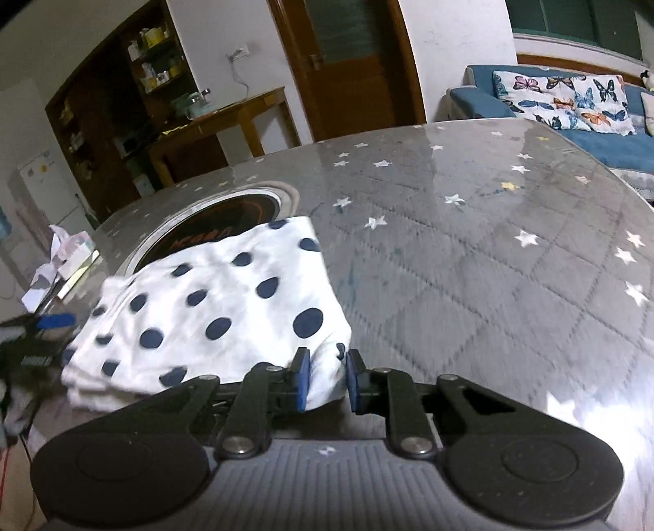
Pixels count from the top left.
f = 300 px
**Question:** Determine the distance from the surface at column 179, row 155 to the surface at column 551, row 192. (in inches)
**Answer:** 114.6

**Question:** Depth to the surface at column 455, row 143, please. (in inches)
**Answer:** 16.1

**Question:** In this picture, how far from the camera is the table at column 490, row 261 in inches?
**Answer:** 8.1

